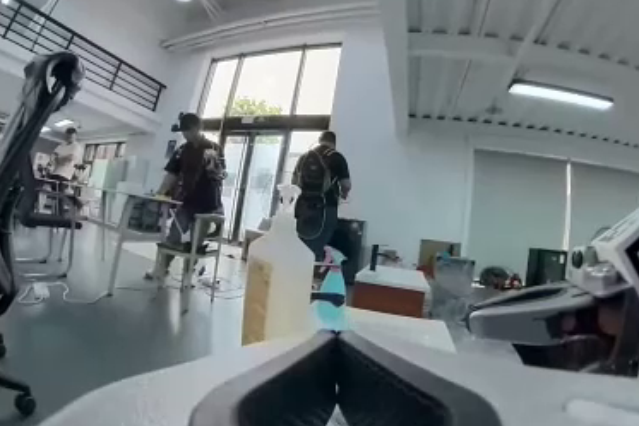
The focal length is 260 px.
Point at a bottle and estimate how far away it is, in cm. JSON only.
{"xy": [278, 260], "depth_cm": 34.3}
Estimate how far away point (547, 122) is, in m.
3.27
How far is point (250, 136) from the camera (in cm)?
518.5
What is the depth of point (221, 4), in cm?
492.7
